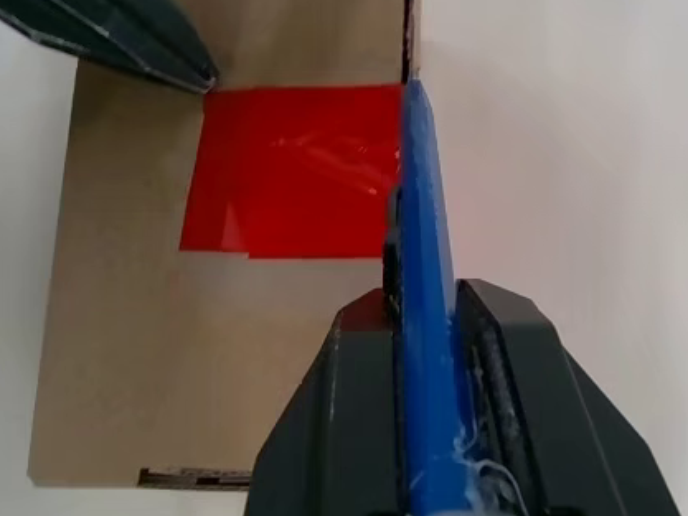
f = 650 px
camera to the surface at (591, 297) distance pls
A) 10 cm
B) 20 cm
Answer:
B)
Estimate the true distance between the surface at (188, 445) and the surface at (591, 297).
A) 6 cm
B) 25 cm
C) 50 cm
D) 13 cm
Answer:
D)
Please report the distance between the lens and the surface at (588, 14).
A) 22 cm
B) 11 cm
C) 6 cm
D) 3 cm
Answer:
A)
